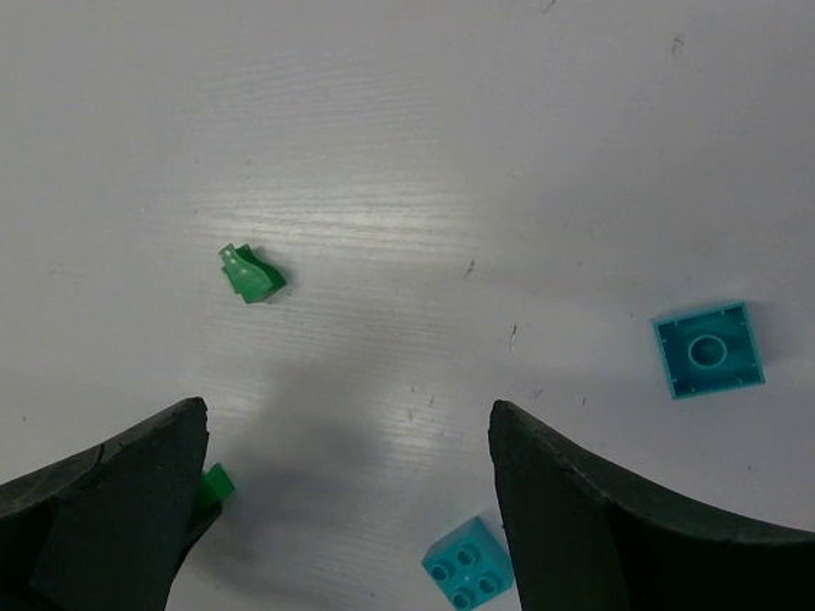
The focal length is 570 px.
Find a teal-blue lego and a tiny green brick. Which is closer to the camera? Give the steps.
Teal-blue lego: pixel (467, 562), depth ~ 26.5 cm
Tiny green brick: pixel (215, 489), depth ~ 33.0 cm
Comparison: 26.5 < 33.0
Closer to the camera: teal-blue lego
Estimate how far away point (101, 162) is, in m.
0.339
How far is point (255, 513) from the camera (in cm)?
33.1
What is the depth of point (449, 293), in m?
0.270
